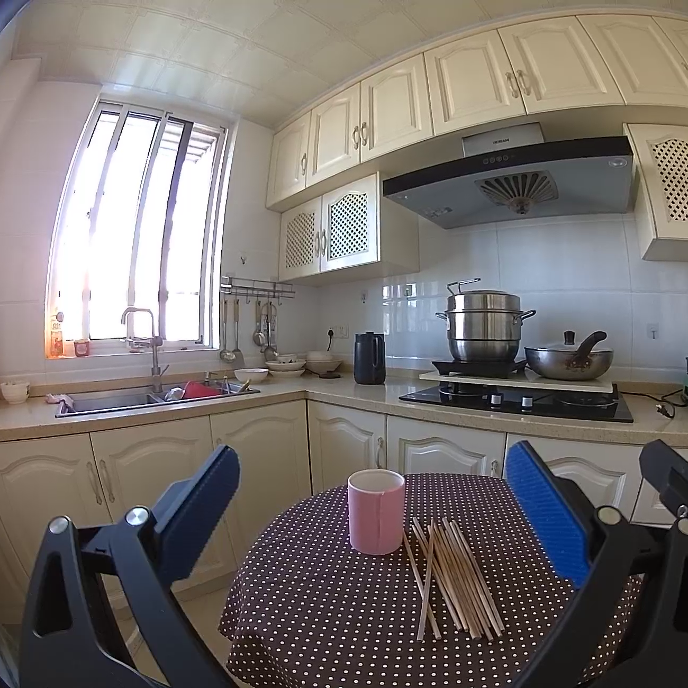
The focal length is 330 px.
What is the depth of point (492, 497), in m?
0.55
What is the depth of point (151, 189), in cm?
122.9
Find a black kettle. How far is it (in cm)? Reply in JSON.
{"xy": [370, 354], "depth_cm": 139.0}
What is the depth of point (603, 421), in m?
0.67
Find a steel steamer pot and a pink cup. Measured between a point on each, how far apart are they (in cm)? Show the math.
Steel steamer pot: pixel (485, 321), depth ≈ 101.6 cm
Pink cup: pixel (367, 531), depth ≈ 39.6 cm
Difference in the image plane ≈ 51.2 cm
Depth difference = 101.6 - 39.6 = 62.0 cm
Distance = √(difference in the image plane² + depth difference²) = √(51.2² + 62.0²) = 80.4 cm
